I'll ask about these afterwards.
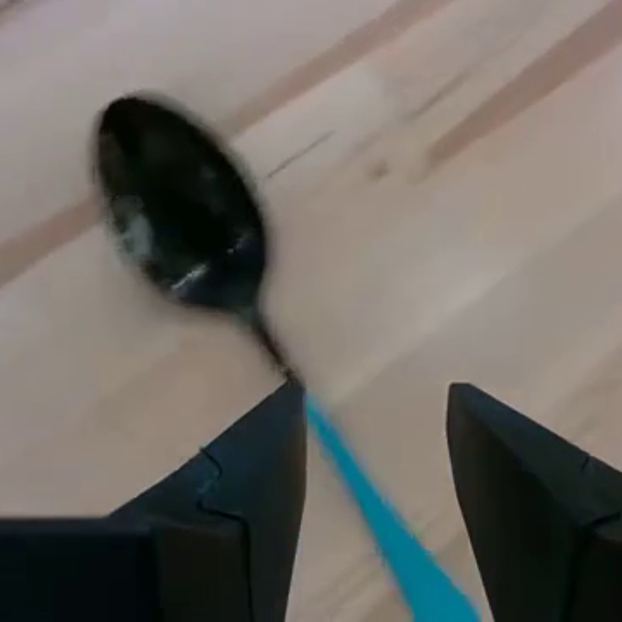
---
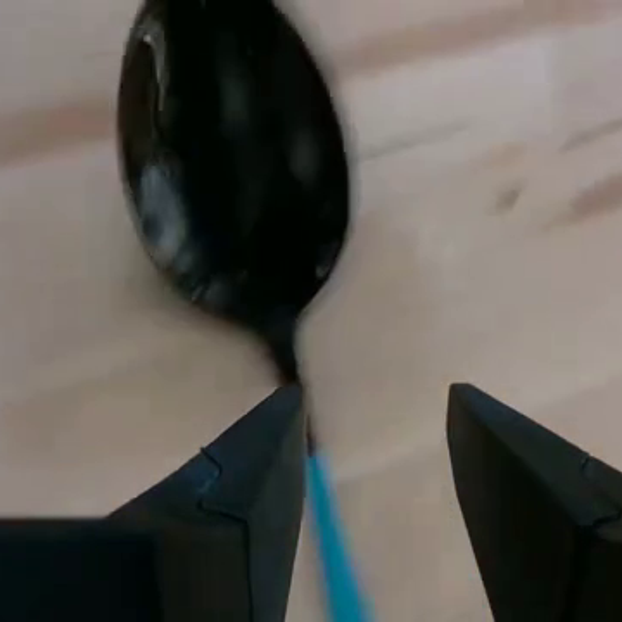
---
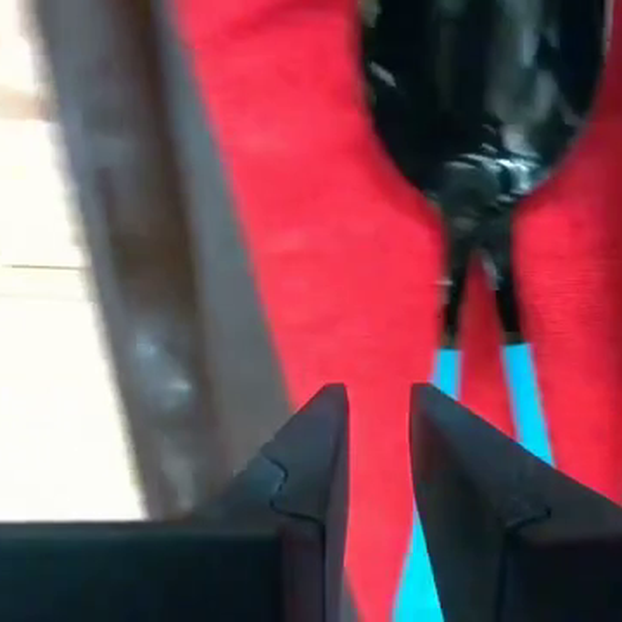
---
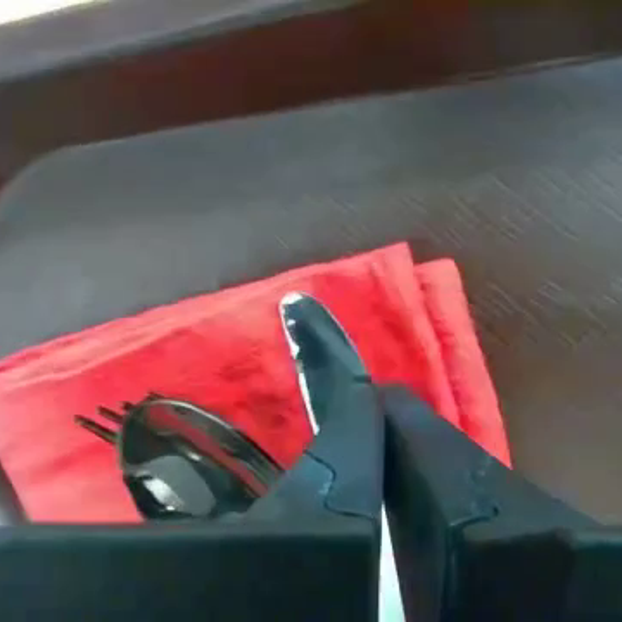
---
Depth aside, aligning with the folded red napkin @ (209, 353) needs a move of 4 cm to the left and 1 cm up.
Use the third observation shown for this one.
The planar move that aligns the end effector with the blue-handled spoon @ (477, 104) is 2 cm to the right and 6 cm up.
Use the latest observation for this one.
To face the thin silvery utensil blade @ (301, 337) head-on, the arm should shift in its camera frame up.
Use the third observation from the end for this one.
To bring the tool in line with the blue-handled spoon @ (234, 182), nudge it left.
